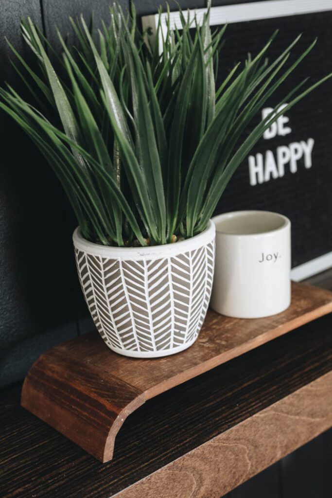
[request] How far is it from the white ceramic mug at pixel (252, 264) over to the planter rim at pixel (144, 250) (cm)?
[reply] 16.2 centimetres.
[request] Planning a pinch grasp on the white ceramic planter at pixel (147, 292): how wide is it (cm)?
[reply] 11.9 centimetres.
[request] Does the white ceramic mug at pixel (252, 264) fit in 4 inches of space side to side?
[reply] Yes.
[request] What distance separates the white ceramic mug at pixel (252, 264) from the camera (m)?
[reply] 0.963 metres.
